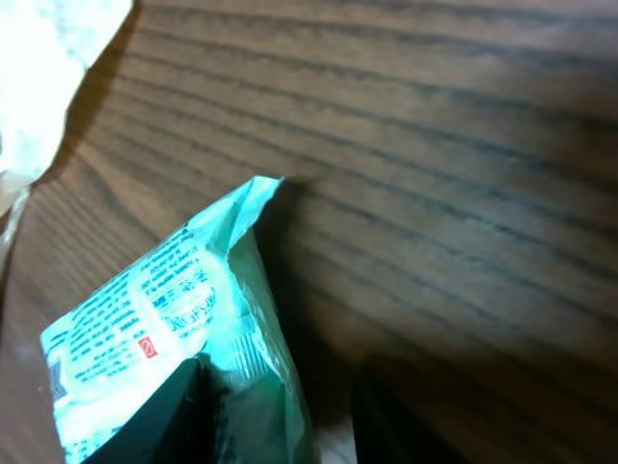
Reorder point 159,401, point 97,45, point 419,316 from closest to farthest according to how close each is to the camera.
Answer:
1. point 159,401
2. point 419,316
3. point 97,45

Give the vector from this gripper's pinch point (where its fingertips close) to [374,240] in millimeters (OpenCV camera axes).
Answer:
(19, -32, 1)

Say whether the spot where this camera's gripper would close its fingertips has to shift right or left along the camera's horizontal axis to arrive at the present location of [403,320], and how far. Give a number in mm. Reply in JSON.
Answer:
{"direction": "right", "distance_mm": 25}

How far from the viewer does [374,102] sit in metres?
0.093

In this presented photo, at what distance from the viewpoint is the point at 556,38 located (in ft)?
0.246

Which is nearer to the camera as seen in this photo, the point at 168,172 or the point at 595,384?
the point at 595,384

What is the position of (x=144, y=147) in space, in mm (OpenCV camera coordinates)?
(-53, -27, 133)

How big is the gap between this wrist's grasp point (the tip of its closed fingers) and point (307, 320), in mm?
17

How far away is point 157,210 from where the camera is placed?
0.133m

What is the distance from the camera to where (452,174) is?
8.6 centimetres

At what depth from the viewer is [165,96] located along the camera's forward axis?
12.6 centimetres

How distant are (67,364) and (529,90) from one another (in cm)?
12.0

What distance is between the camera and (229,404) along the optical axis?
8.4 cm

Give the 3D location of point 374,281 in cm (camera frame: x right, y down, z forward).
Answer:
(1.5, 1.1, 9.7)

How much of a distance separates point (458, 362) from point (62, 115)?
0.463 feet

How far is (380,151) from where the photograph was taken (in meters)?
0.093

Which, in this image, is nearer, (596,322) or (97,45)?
(596,322)

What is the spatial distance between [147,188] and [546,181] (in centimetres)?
11.2

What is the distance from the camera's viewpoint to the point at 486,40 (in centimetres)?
8.1

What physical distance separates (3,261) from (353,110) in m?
0.182

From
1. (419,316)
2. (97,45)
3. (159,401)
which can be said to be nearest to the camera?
(159,401)

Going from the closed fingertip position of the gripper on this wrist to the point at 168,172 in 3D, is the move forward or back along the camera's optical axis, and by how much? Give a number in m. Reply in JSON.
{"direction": "forward", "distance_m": 0.034}

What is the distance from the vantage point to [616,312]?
7.4 cm

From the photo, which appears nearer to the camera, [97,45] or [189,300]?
[189,300]

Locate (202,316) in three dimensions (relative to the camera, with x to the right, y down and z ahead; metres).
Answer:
(-0.022, 0.018, 0.087)
